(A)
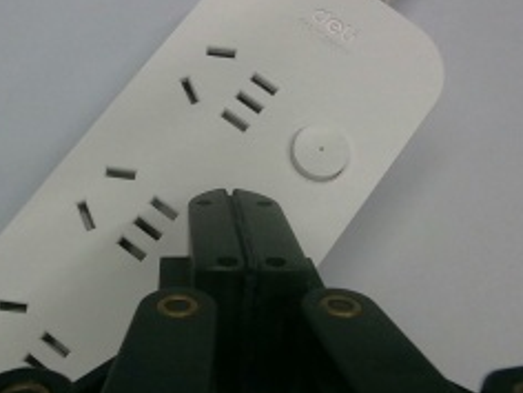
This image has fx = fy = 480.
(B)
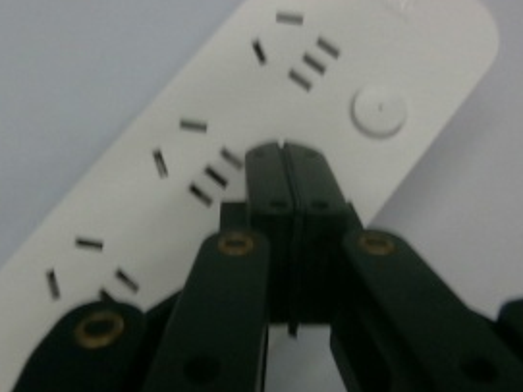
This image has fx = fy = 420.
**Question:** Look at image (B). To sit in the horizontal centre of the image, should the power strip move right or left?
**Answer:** left

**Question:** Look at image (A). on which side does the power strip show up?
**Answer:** left

